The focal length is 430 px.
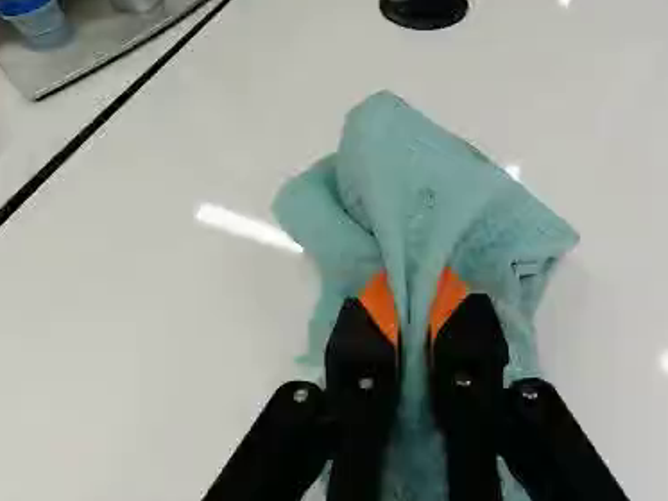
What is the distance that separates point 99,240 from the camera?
0.894 ft

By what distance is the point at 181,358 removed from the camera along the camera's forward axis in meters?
0.23

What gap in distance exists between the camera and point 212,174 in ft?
0.95

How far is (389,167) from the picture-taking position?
0.19 meters

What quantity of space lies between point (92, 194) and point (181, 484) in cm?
18.1

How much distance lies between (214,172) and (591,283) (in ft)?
0.79

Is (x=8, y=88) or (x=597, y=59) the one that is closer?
(x=597, y=59)

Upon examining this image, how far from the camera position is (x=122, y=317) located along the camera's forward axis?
0.809ft

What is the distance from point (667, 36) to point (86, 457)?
48.8cm

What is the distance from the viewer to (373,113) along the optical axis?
0.19m

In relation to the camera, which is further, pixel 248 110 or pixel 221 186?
pixel 248 110

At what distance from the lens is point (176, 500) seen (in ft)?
0.66

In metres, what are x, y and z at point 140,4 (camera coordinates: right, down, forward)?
(-0.200, -0.259, 0.464)

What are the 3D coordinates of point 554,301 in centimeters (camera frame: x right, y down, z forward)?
(11.8, 2.8, 21.6)

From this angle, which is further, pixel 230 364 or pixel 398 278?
pixel 230 364

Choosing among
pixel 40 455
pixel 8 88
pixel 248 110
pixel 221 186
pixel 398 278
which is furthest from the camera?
pixel 8 88

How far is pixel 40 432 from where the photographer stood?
0.22m

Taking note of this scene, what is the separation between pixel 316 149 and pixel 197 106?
9.8 centimetres

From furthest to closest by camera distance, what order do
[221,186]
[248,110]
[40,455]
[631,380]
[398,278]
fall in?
[248,110], [221,186], [40,455], [631,380], [398,278]

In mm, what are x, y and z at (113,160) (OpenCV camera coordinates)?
(-142, -61, 304)

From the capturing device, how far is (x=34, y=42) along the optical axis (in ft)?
1.52

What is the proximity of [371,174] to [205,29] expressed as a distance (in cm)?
27.7

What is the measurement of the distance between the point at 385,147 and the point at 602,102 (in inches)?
8.32
